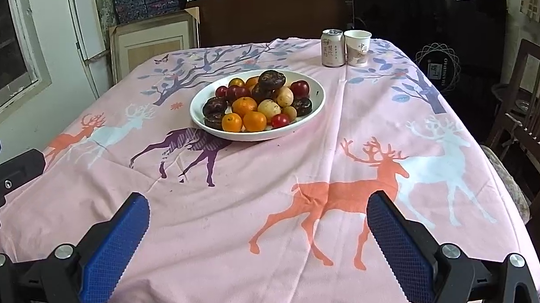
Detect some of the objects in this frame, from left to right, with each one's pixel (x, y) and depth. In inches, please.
- framed picture: [132, 44], 61.2 in
- orange fruit: [231, 122], 17.5 in
- orange fruit: [242, 105], 18.7 in
- orange fruit: [253, 121], 17.4 in
- red cherry tomato: [280, 120], 17.6 in
- red cherry tomato: [300, 89], 20.7 in
- beverage can: [332, 40], 25.8 in
- white paper cup: [357, 41], 25.0 in

